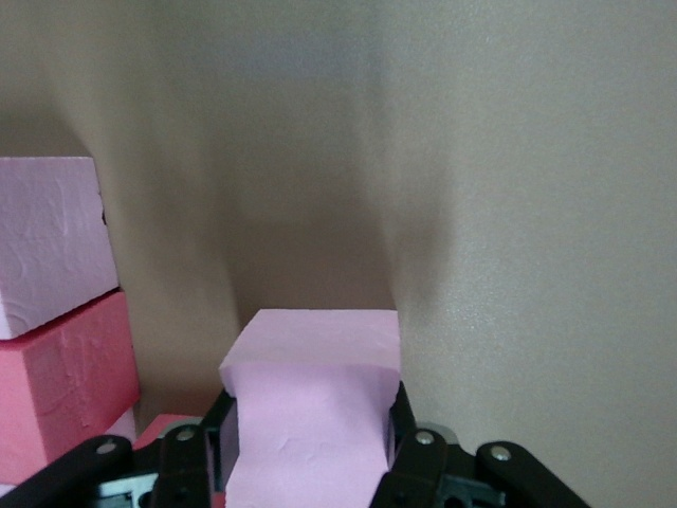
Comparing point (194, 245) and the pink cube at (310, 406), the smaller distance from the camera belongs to the pink cube at (310, 406).
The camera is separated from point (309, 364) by 5.3 inches.
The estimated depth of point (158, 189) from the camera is 7.2 inches.
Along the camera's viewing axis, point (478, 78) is 6.1 inches out.
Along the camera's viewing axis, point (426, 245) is 6.8 inches out.
